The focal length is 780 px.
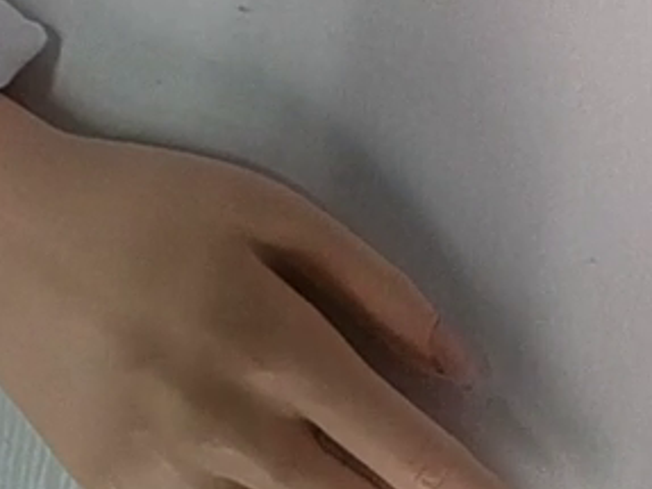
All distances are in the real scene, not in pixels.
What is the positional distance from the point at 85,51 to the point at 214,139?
0.152 feet

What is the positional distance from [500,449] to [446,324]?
0.04 metres

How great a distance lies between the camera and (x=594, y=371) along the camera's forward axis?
0.647ft

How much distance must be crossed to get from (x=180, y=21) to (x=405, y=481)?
0.441 ft

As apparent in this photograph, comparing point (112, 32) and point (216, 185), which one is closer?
point (216, 185)

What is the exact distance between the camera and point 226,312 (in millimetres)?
168

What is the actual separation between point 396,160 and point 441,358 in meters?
0.05

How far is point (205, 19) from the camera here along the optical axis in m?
0.21

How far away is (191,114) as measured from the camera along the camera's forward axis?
0.21m

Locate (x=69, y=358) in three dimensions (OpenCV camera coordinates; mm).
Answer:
(-57, 25, 168)

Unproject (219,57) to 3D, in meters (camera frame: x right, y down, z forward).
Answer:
(-0.028, -0.051, 0.209)

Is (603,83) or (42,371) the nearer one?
(42,371)

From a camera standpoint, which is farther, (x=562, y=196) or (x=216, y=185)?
(x=562, y=196)

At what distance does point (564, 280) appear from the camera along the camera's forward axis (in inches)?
7.87

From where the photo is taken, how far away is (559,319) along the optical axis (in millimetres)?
199

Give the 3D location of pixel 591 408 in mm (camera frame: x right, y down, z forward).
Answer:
(71, 41, 196)

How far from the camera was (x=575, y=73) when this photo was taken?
206mm

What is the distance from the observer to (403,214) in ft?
0.67

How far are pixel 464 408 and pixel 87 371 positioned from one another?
0.311 ft

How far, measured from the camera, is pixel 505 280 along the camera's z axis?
200 mm

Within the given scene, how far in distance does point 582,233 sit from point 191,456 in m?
0.12
